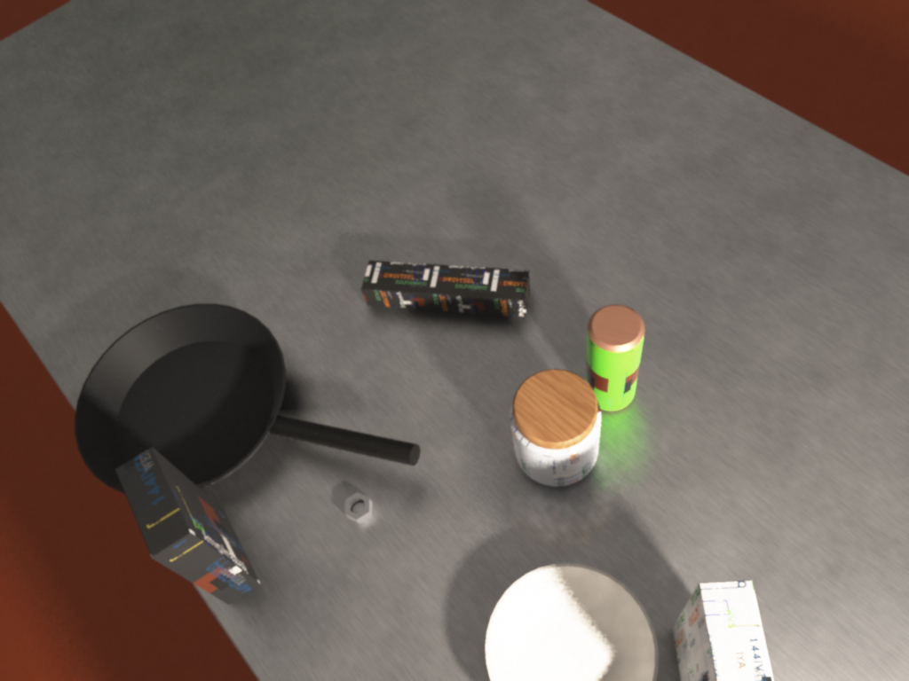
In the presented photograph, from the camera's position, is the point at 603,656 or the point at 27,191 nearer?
the point at 603,656

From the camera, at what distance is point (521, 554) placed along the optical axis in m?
0.77

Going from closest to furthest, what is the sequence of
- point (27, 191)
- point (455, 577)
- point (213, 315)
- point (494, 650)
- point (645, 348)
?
point (494, 650)
point (455, 577)
point (645, 348)
point (213, 315)
point (27, 191)

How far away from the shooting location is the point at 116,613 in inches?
61.54

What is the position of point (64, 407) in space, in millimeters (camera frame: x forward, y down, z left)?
(1832, 157, 914)

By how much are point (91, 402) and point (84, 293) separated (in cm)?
19.5

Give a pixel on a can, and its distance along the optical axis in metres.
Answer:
(613,355), 0.732 metres

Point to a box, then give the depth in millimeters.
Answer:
(185, 528), 646 millimeters

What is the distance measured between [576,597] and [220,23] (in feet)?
3.47

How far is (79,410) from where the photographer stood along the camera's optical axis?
0.87 m

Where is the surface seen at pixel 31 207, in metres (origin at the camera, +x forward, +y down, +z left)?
(1.109, -0.188, 0.600)

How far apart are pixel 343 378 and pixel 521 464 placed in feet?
0.78

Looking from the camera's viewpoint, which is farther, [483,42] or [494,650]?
[483,42]

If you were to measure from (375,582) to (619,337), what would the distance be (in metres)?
0.34

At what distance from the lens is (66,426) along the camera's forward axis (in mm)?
1805

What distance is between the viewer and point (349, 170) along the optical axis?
3.508 ft

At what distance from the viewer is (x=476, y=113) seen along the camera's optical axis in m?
1.10

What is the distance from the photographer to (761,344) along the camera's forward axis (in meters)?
0.86

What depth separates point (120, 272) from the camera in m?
1.02
